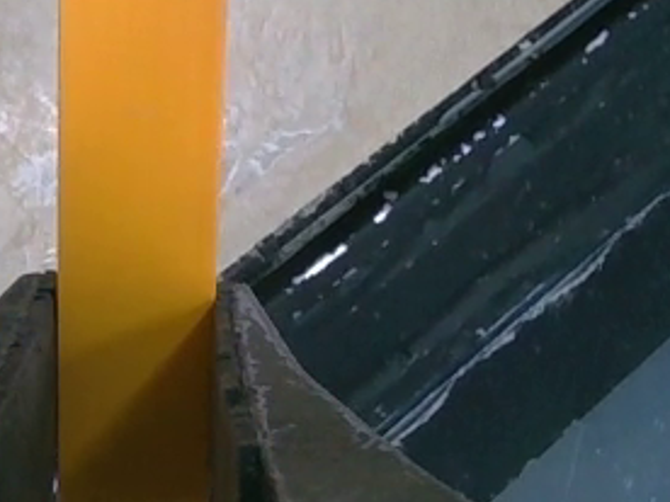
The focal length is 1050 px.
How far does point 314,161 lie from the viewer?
0.931 feet

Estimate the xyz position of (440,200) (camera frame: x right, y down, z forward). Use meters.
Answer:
(0.030, -0.016, 0.316)

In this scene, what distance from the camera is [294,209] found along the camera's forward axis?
0.936 feet

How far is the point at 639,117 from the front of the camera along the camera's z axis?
0.348 meters

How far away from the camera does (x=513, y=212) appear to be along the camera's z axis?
33.1cm

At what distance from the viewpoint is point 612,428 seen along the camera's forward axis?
38.1 cm

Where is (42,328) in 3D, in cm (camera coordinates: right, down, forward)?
(-3.4, 0.9, 12.0)

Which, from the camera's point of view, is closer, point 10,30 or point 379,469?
point 379,469

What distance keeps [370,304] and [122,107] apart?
200 mm

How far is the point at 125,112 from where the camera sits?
117 mm

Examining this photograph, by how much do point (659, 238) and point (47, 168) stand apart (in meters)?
0.214

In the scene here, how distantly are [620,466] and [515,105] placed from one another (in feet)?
0.471

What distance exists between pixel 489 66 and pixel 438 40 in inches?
0.96

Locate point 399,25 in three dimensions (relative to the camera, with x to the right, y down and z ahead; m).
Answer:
(0.017, -0.062, 0.285)

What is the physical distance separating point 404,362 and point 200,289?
0.663 ft

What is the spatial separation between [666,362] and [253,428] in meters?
0.319

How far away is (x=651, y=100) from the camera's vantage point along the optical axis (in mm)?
349

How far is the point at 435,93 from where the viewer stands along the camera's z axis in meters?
0.299

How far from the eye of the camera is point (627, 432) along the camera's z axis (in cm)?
38.7
